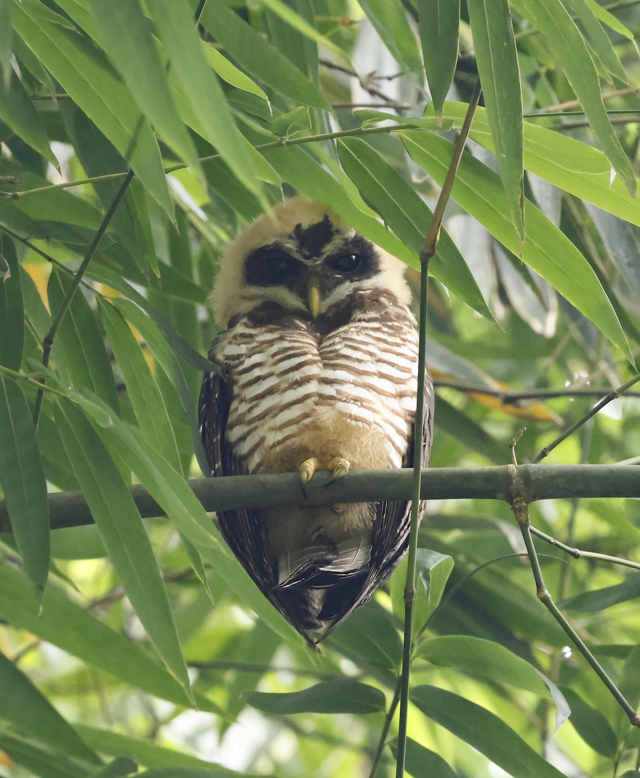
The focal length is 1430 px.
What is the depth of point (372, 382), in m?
1.379
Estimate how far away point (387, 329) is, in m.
1.445
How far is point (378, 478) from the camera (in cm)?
111.7
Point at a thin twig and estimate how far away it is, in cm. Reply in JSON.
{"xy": [215, 156], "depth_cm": 119.1}
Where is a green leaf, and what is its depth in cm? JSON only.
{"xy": [123, 534], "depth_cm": 111.5}
